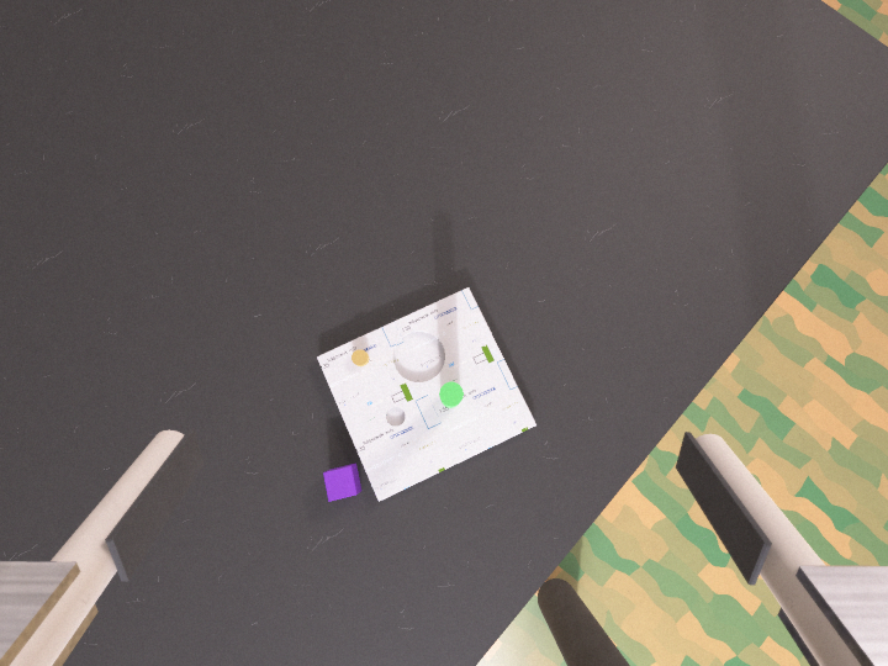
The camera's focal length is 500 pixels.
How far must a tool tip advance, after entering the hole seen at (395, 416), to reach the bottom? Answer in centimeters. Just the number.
0.4
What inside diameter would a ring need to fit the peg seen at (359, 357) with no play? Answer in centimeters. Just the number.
1.3
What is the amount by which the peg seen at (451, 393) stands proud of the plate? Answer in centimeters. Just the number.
6.3
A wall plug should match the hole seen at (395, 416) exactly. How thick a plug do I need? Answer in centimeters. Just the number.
1.5
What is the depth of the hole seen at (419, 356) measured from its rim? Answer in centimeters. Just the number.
0.5
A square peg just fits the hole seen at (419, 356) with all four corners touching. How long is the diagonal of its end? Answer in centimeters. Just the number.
4.1
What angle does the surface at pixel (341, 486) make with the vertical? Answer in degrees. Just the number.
90
